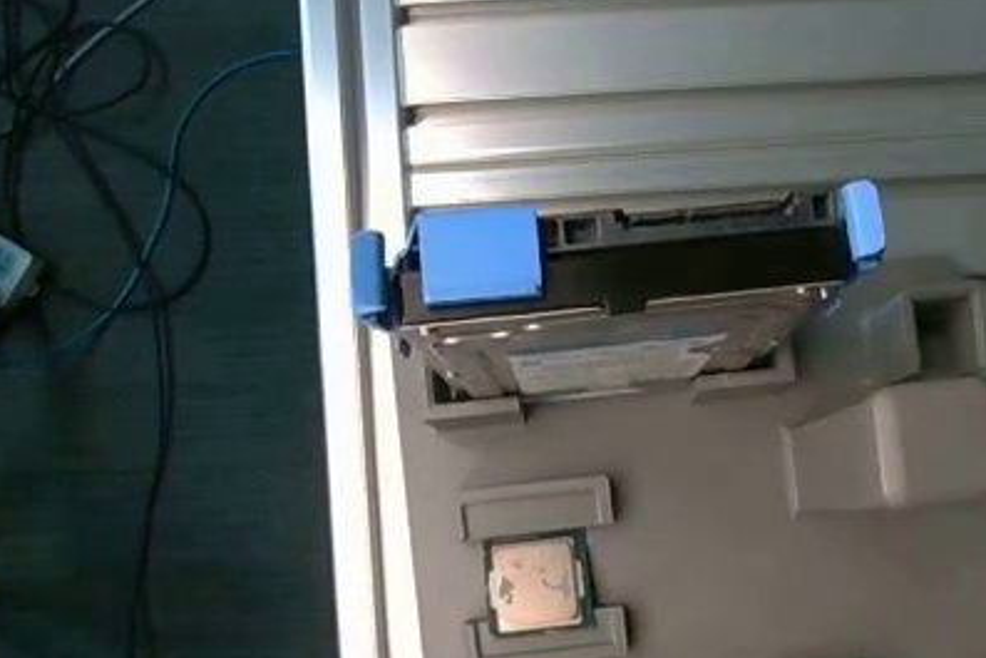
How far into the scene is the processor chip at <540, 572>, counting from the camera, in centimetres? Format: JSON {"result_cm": 35.4}
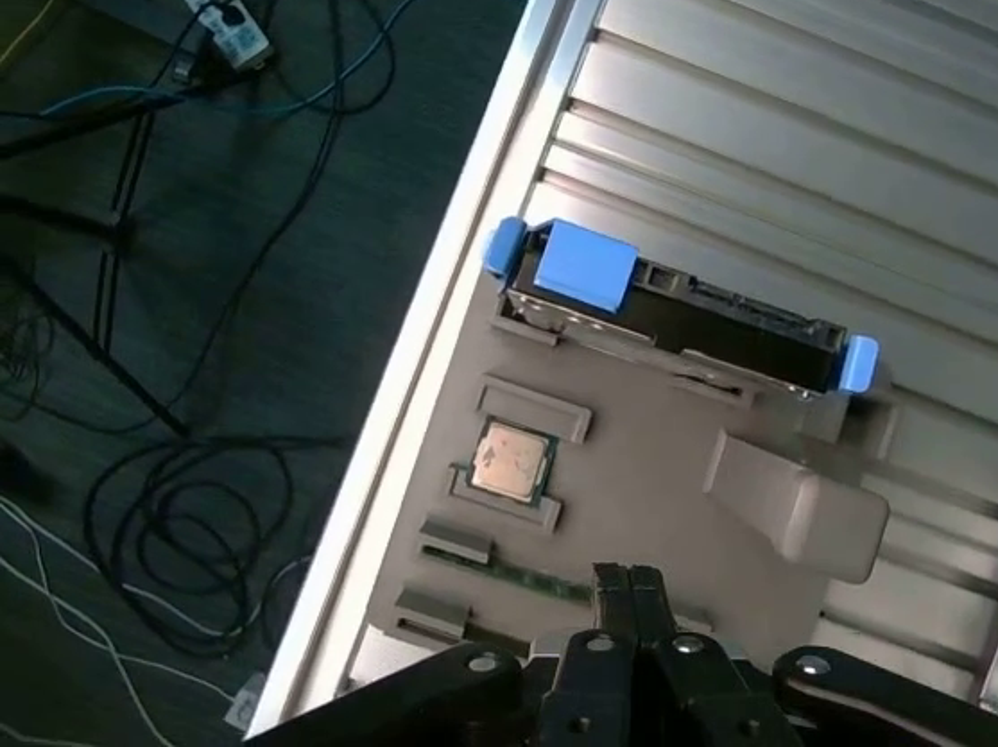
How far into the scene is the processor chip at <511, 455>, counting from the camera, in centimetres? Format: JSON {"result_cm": 34.6}
